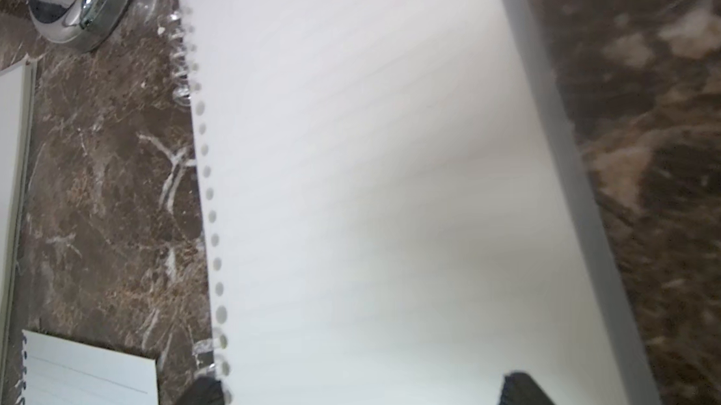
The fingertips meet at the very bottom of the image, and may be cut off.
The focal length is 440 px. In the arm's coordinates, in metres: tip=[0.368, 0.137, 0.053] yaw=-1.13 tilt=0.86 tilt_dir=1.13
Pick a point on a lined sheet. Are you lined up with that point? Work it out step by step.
Lined sheet: at (400, 279)
Where the gripper would land, going straight down: (448, 353)
Gap right in the picture ≈ -0.017 m
Gap up in the picture ≈ 0.019 m
Picture right, in the arm's axes = (cos(yaw), sin(yaw)) = (cos(-1.13), sin(-1.13)) = (0.427, -0.904)
Picture up, in the arm's axes = (-sin(yaw), cos(yaw)) = (0.904, 0.427)
Move = gap right · picture right + gap up · picture up = -0.017 · (0.427, -0.904) + 0.019 · (0.904, 0.427) = (0.010, 0.023) m
Target = tip + move = (0.368, 0.137) + (0.010, 0.023) = (0.378, 0.160) m
Length of the move = √(0.010² + 0.023²) = 0.025 m
Lined up (within 0.02 m)? 0.025 ≥ 0.02, so no
